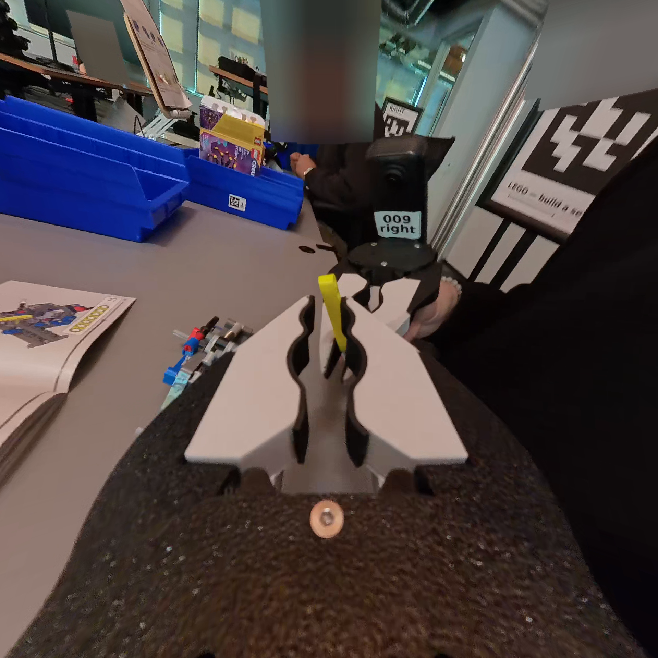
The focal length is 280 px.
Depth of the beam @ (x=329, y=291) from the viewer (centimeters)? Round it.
~15 centimeters
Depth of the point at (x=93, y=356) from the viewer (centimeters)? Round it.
~23 centimeters
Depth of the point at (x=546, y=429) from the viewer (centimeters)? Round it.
~20 centimeters
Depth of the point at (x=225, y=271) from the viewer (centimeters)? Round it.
~40 centimeters
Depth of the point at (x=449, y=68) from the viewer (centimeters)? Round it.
~361 centimeters
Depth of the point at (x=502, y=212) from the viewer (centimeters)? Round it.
~60 centimeters
